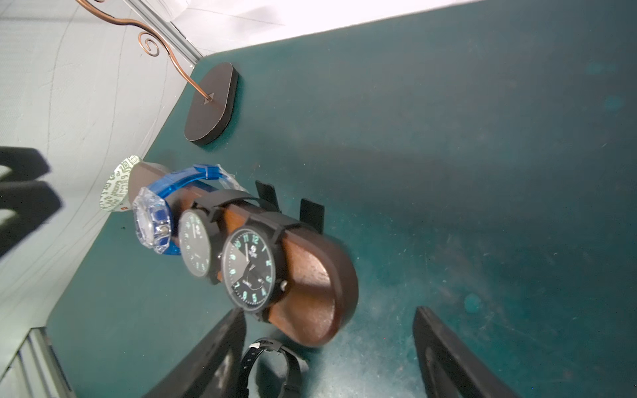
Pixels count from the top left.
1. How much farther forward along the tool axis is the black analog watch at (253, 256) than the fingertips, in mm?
about 23mm
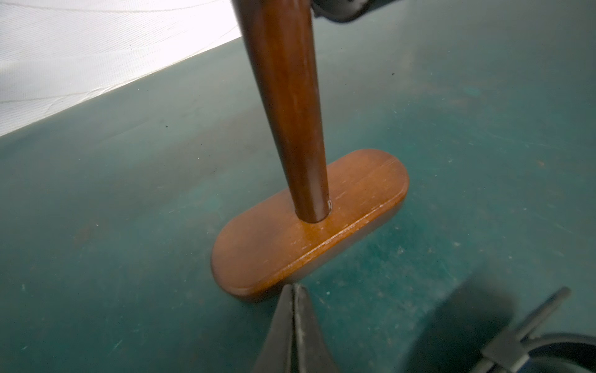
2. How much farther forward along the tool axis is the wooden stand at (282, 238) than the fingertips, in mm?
about 24mm
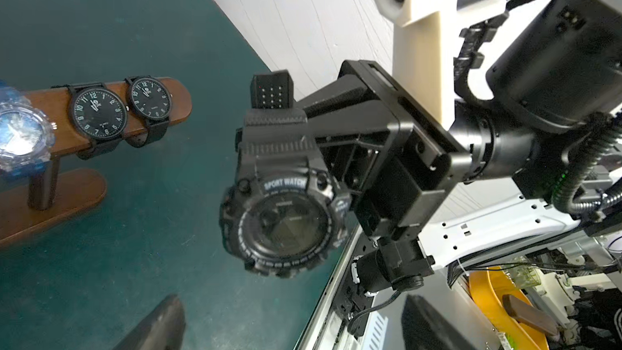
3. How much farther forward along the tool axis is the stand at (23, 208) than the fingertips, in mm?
about 156mm
